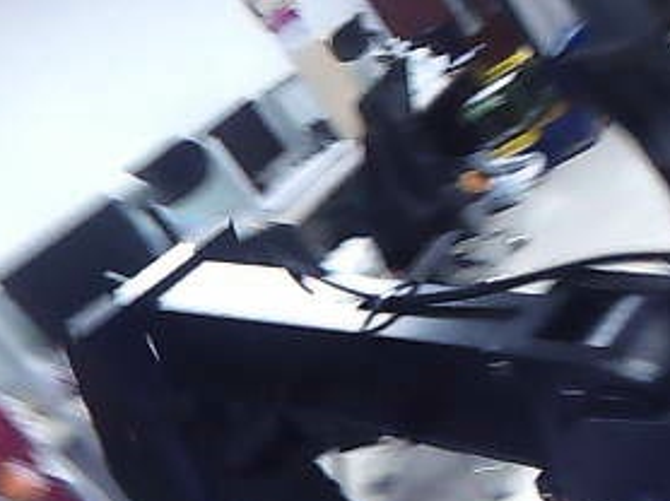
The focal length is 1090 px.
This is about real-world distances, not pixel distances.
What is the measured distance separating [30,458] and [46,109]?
5.314 feet

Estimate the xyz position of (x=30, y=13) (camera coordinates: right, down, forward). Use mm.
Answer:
(-1028, -802, 3887)

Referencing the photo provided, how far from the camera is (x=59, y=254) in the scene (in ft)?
11.256

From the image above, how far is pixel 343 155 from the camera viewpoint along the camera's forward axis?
12.149 feet

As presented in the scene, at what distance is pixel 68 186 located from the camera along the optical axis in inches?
146.42

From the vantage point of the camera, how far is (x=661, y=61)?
1.675m

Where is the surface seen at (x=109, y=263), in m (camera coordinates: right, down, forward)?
(-0.703, 0.044, 3.520)

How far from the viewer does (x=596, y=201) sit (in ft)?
12.729

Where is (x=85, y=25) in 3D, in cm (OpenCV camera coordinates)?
(-87.4, -79.3, 402.1)

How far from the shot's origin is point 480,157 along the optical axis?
4.580 m

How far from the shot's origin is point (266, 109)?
13.165 ft

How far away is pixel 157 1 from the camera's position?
4303mm

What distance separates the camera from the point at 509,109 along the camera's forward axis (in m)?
4.608

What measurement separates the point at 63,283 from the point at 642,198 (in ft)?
6.136
